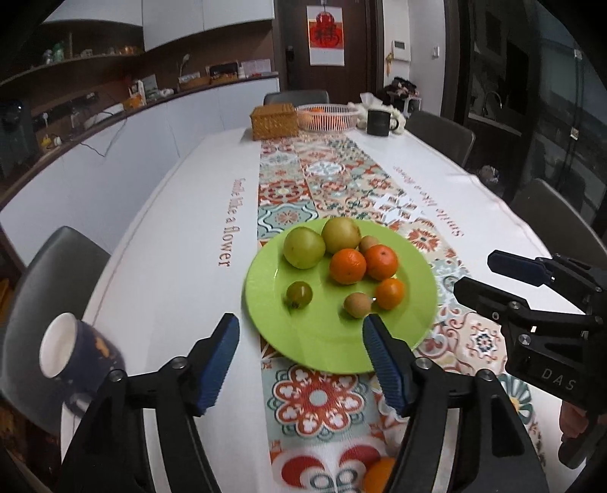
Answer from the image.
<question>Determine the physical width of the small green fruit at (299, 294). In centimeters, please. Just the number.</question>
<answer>2.8</answer>
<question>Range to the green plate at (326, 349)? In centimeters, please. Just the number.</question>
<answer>19.9</answer>
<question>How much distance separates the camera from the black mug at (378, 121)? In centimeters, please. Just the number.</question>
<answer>67.4</answer>
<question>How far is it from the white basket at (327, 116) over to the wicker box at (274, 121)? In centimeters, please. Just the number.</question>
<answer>18.3</answer>
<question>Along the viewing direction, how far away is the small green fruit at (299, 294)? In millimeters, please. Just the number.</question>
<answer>232</answer>
